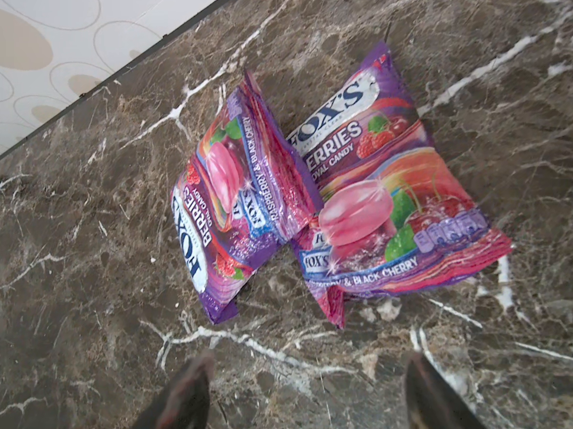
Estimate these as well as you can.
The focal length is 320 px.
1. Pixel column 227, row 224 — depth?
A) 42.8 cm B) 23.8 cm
B
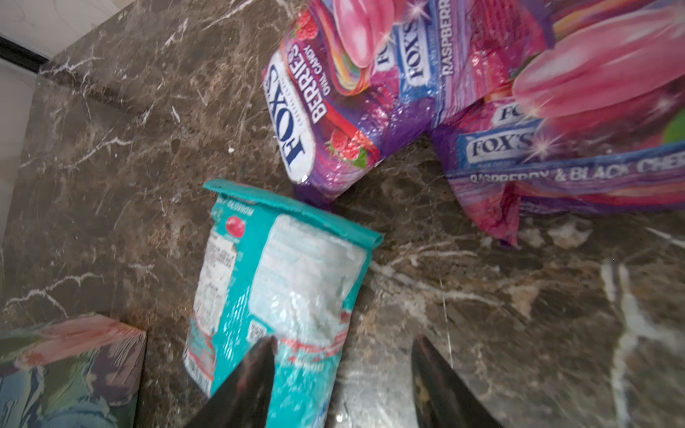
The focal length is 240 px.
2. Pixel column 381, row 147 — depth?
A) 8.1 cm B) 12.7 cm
B
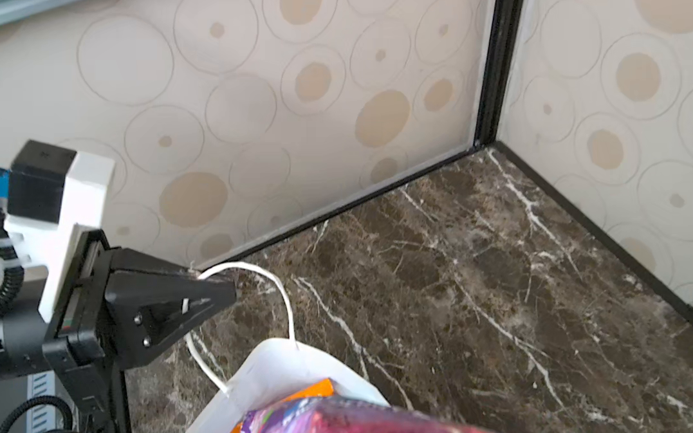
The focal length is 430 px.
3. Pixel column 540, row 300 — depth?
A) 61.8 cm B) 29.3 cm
A
